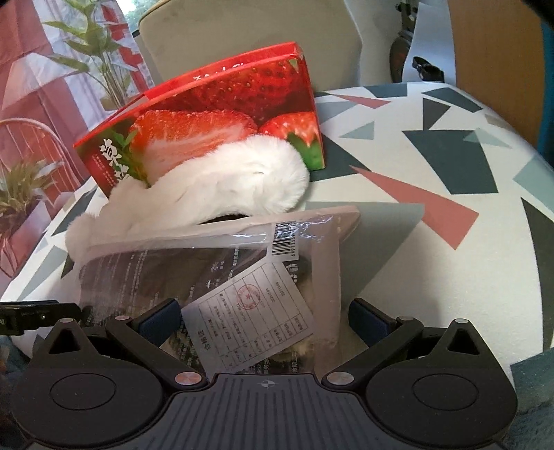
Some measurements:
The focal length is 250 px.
Q: Find a plant and give the pixel.
A: (101,62)
Q: From this vantage point, how far off is the box at (215,115) (cm)?
A: ~22.9 cm
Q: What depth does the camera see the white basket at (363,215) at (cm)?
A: not visible
Q: Now find how far the bag at (208,262) is from pixel (314,95). Measure in cm.
A: ~46.5 cm
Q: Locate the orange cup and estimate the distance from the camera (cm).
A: not found
